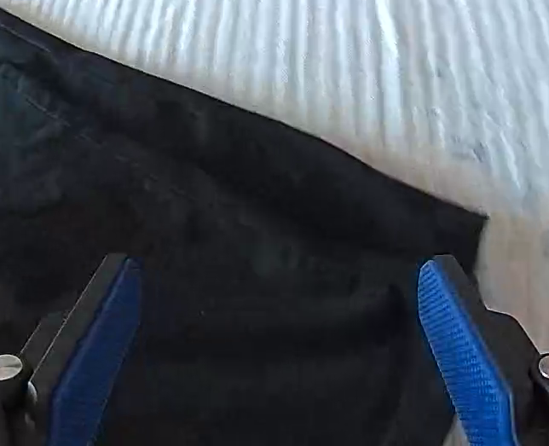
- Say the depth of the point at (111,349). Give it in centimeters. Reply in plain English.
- The camera sees the point at (111,349) at a depth of 9.8 cm.
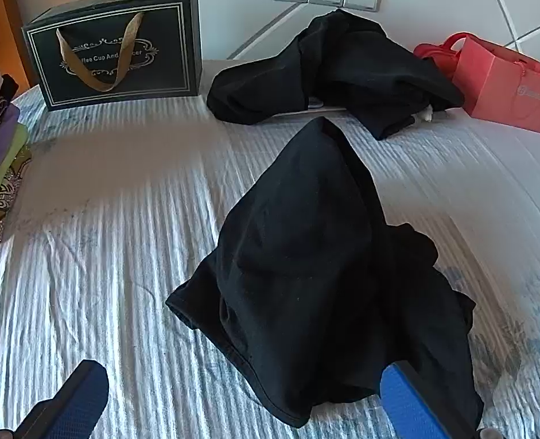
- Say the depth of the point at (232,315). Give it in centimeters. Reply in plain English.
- The camera sees the point at (232,315) at a depth of 27.6 cm.
